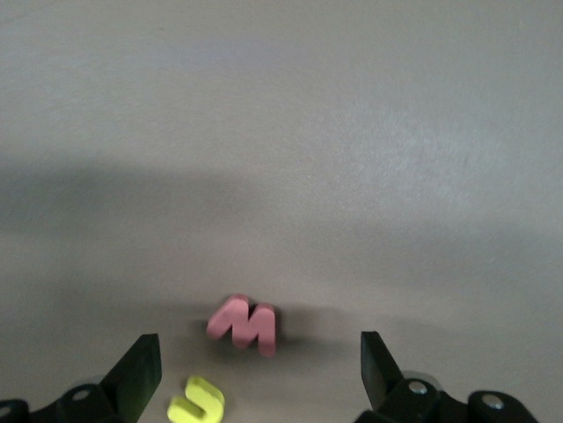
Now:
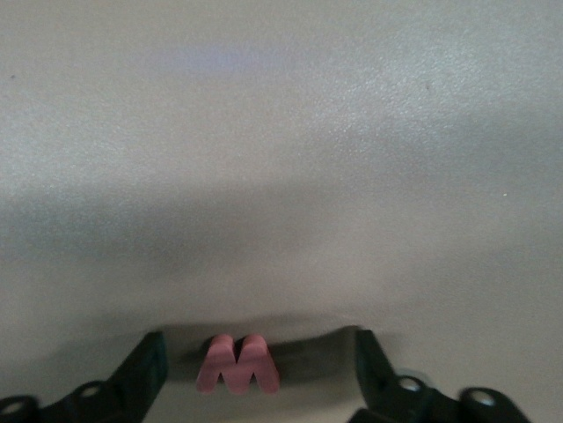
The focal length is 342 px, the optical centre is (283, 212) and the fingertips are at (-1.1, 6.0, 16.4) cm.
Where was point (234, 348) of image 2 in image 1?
[249, 308]
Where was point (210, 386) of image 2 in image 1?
[220, 334]
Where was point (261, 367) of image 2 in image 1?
[266, 330]
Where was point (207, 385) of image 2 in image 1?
[218, 332]
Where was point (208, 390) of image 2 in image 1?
[216, 337]
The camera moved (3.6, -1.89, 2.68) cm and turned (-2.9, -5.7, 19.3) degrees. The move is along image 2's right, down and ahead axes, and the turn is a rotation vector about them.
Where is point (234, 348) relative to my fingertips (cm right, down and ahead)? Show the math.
Match in image 1: (249, 308)
Lens distortion: small
Corrected for the turn = (249, 308) rotated by (2.9, 5.7, -19.3) degrees = (313, 290)
Disparity in x = 313 - 234 = 79 px
Pixels from centre = 313 - 283 = 30 px
Depth = (focal length * move right - pixels from centre * move ahead) / disparity = (342 * 3.6 - 30 * 2.68) / 79 = (1231.2 - 80.4) / 79 = 1150.8 / 79 = 14.6 cm
Right of the camera = (x - centre x) * depth / focal length = (234 - 283) * 14.6 / 342 = -2.1 cm
Down from the camera = (y - centre y) * depth / focal length = (348 - 212) * 14.6 / 342 = 5.8 cm
From the fingertips = (right, down, depth) - fingertips = (-2.1, 5.8, 14.6) - (-1.1, 6.0, 16.4) = (-1.0, -0.2, -1.8) cm
If I closed now, would that point be between the fingertips? yes
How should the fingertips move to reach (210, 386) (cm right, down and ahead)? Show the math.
Match in image 1: (220, 334)
Lens distortion: small
Corrected for the turn = (220, 334) rotated by (2.9, 5.7, -19.3) degrees = (295, 322)
Disparity in x = 295 - 210 = 85 px
Pixels from centre = 295 - 283 = 12 px
Depth = (focal length * move right - pixels from centre * move ahead) / disparity = (342 * 3.6 - 12 * 2.68) / 85 = (1231.2 - 32.16) / 85 = 1199.04 / 85 = 14.1 cm
Right of the camera = (x - centre x) * depth / focal length = (210 - 283) * 14.1 / 342 = -3.0 cm
Down from the camera = (y - centre y) * depth / focal length = (386 - 212) * 14.1 / 342 = 7.2 cm
From the fingertips = (right, down, depth) - fingertips = (-3.0, 7.2, 14.1) - (-1.1, 6.0, 16.4) = (-1.9, 1.2, -2.3) cm
If I closed now, would that point be between the fingertips? yes
